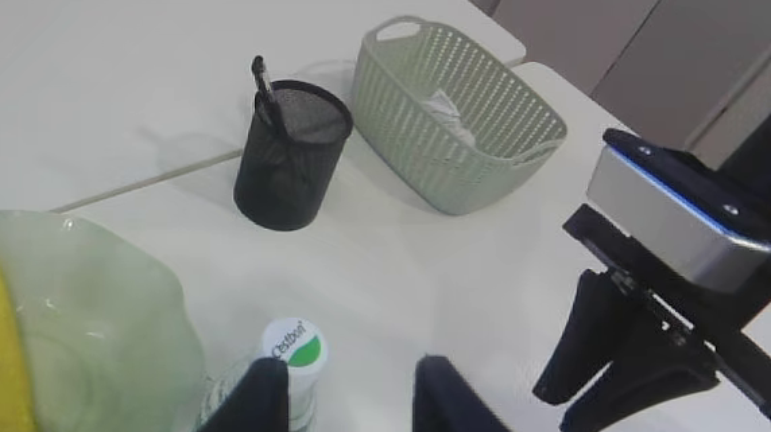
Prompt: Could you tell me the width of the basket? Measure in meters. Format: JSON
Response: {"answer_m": 0.216}

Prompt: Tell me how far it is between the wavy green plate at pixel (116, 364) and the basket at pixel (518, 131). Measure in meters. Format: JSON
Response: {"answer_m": 0.482}

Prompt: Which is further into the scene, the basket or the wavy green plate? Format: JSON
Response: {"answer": "basket"}

